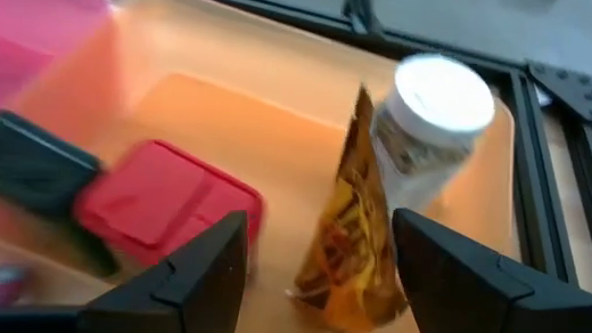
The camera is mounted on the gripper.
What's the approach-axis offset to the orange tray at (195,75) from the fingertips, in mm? 210 millimeters
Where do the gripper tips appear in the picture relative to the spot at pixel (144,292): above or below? above
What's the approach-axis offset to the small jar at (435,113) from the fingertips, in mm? 58 millimeters
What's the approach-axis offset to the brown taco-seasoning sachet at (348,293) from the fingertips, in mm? 30 millimeters
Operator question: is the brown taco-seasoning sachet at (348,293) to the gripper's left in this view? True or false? false
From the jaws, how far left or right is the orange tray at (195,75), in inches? 4 inches left
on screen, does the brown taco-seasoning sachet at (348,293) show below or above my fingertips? below
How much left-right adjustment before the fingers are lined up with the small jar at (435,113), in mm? 49 millimeters right
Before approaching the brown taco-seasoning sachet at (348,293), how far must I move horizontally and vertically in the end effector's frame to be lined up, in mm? 13 millimeters right / 48 millimeters down
